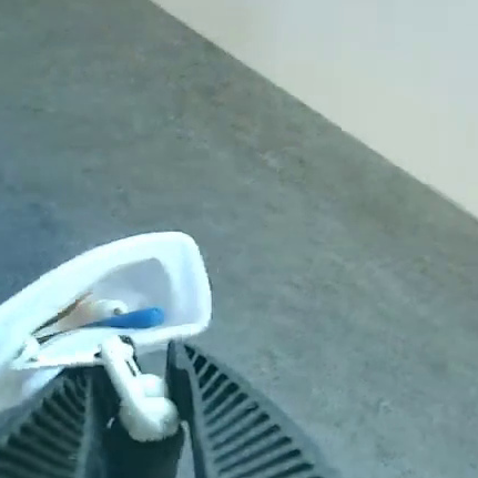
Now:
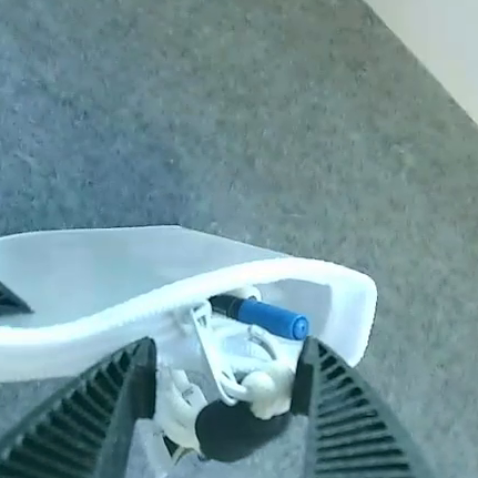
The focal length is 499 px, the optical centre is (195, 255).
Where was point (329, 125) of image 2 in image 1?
[195, 150]
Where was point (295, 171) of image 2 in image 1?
[171, 199]
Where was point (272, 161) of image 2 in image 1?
[146, 195]
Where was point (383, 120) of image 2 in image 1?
[244, 135]
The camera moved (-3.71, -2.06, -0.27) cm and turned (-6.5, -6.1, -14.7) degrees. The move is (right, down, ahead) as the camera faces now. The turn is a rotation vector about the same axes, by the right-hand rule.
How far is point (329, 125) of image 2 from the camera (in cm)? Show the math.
Match in image 1: (195, 150)
Lens distortion: small
Without the rotation = (195, 150) rotated by (6.5, 6.1, 14.7) degrees = (284, 99)
Disparity in x = 284 - 329 = -45 px
Pixels from centre = 284 - 195 = 89 px
Depth = (focal length * move right - pixels from centre * move ahead) / disparity = (499 * (-3.71) - 89 * (-0.27)) / (-45) = (-1851.29 - (-24.03)) / (-45) = -1827.26 / (-45) = 40.6 cm
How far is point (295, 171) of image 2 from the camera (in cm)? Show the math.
Match in image 1: (171, 199)
Lens distortion: small
Without the rotation = (171, 199) rotated by (6.5, 6.1, 14.7) degrees = (246, 144)
Disparity in x = 246 - 295 = -49 px
Pixels from centre = 246 - 195 = 51 px
Depth = (focal length * move right - pixels from centre * move ahead) / disparity = (499 * (-3.71) - 51 * (-0.27)) / (-49) = (-1851.29 - (-13.77)) / (-49) = -1837.52 / (-49) = 37.5 cm
